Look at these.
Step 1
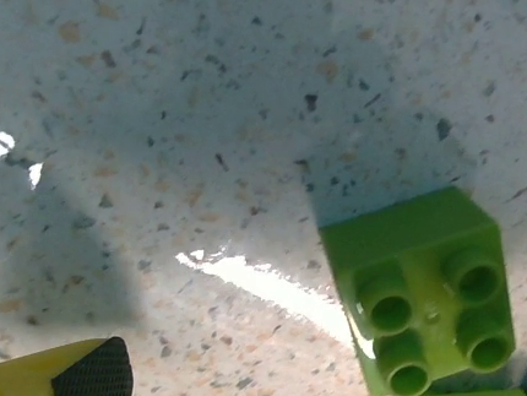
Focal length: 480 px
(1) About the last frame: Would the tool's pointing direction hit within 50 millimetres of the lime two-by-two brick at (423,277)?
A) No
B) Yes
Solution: B
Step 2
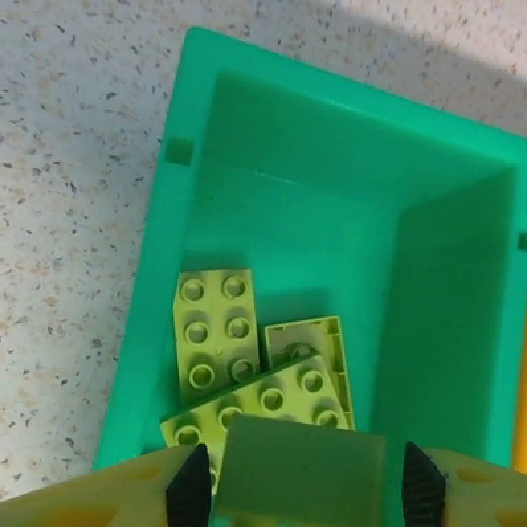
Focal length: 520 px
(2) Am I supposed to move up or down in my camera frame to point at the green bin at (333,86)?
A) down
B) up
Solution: B
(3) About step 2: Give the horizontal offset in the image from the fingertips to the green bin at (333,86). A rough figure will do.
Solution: Right: 7 millimetres
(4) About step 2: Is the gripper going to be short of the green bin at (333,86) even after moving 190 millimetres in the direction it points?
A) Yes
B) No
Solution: B
